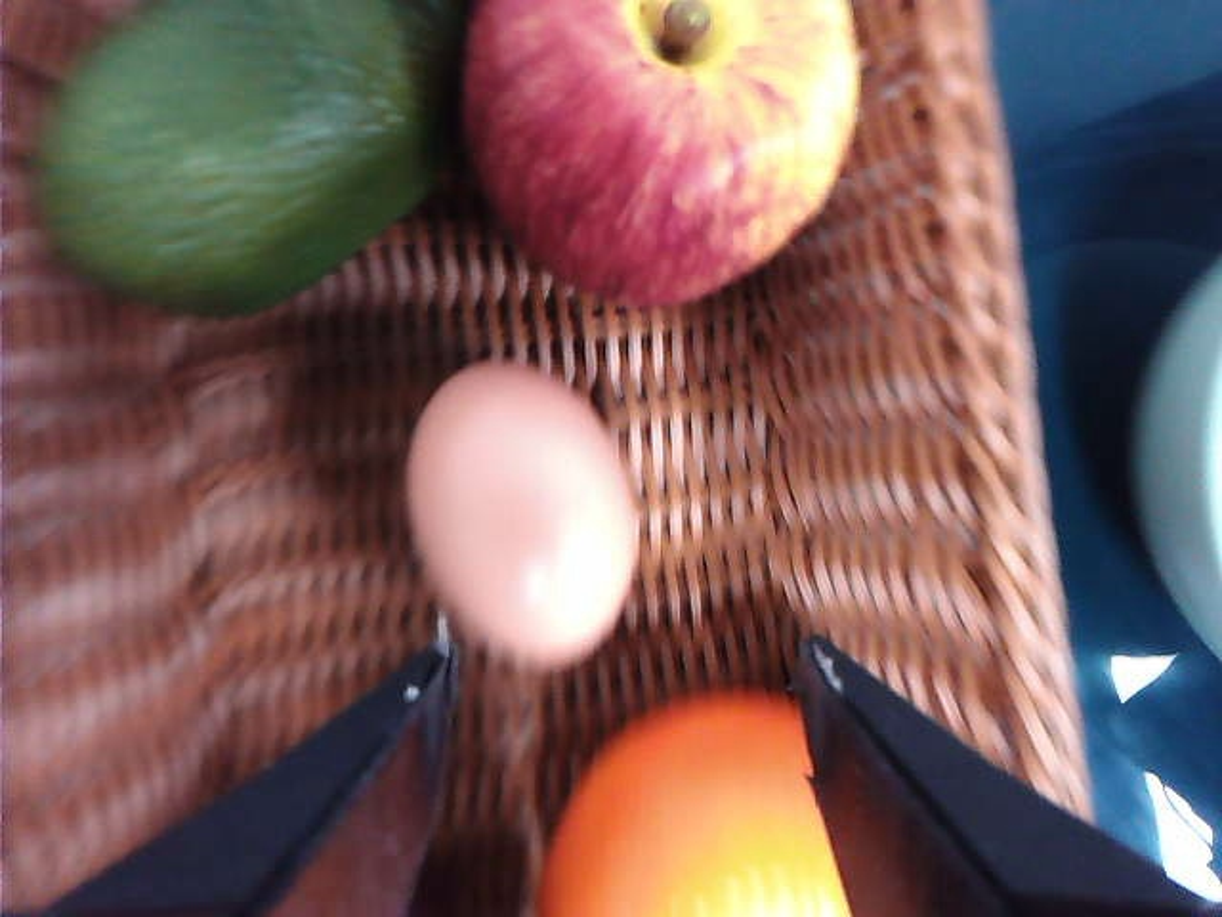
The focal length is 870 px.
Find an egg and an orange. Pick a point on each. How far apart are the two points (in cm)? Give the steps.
Egg: pixel (520, 509), depth ≈ 15.8 cm
Orange: pixel (697, 812), depth ≈ 15.0 cm
Offset across the image ≈ 6.1 cm
Depth offset = 15.8 − 15.0 = 0.8 cm
Straight-line distance = √(offset across the image² + depth offset²) = √(6.1² + 0.8²) = 6.2 cm
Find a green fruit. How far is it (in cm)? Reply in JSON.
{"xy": [239, 144], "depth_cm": 13.8}
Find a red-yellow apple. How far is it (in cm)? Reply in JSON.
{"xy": [659, 134], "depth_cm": 13.1}
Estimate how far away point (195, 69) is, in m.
0.13
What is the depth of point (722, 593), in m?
0.20
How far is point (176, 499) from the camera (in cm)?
18.2
